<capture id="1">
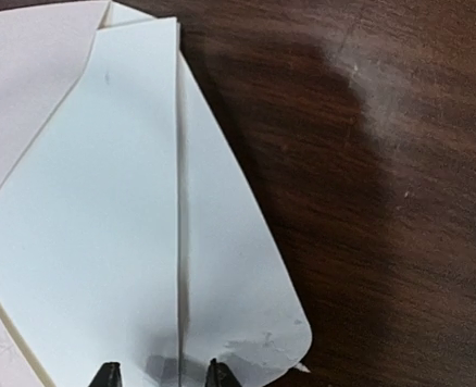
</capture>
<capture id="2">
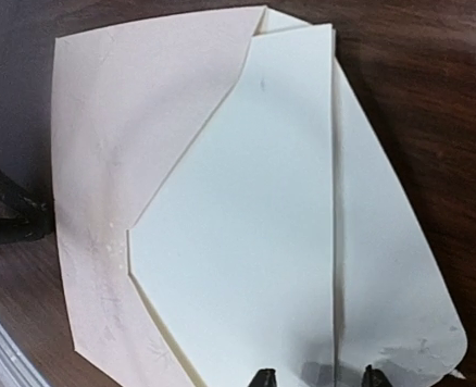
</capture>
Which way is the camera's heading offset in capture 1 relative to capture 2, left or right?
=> right
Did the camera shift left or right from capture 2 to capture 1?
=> right
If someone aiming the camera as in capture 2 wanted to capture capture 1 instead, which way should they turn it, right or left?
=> right
